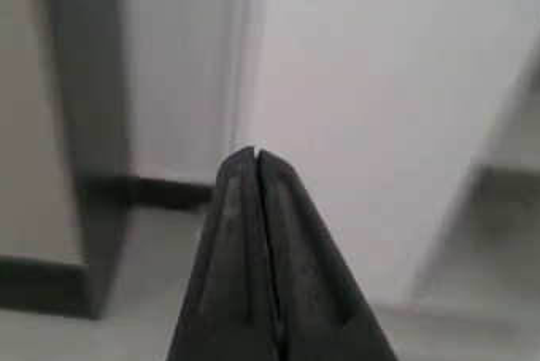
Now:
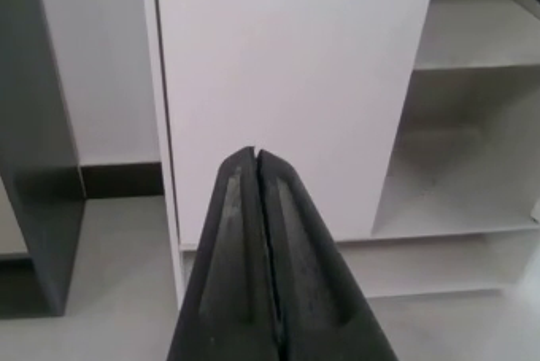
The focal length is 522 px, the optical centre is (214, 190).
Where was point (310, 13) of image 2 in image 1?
[381, 124]
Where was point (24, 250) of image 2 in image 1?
[77, 266]
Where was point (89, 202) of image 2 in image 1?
[136, 208]
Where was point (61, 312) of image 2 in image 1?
[99, 315]
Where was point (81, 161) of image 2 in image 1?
[137, 172]
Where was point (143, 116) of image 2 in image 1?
[202, 140]
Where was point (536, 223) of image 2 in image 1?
out of view
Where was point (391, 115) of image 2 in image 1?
[441, 216]
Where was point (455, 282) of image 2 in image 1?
[473, 355]
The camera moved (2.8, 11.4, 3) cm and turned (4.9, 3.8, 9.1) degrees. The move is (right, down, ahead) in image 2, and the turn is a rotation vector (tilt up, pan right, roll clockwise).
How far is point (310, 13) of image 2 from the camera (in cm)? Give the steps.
In image 1: (381, 124)
Lens distortion: small
With the camera's turn undone = (381, 124) rotated by (-4.9, -3.8, -9.1) degrees = (334, 147)
Parallax in y = 147 - 13 = 134 px
Pixels from centre = 147 - 190 = -43 px
Depth = (focal length * move down - pixels from centre * move ahead) / parallax = (522 * 11.4 - (-43) * 3) / 134 = (5950.8 - (-129)) / 134 = 6079.8 / 134 = 45.4 cm
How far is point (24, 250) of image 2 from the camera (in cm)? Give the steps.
In image 1: (77, 266)
Lens distortion: small
With the camera's turn undone = (77, 266) rotated by (-4.9, -3.8, -9.1) degrees = (55, 339)
Parallax in y = 339 - 250 = 89 px
Pixels from centre = 339 - 190 = 149 px
Depth = (focal length * move down - pixels from centre * move ahead) / parallax = (522 * 11.4 - 149 * 3) / 89 = (5950.8 - 447) / 89 = 5503.8 / 89 = 61.8 cm
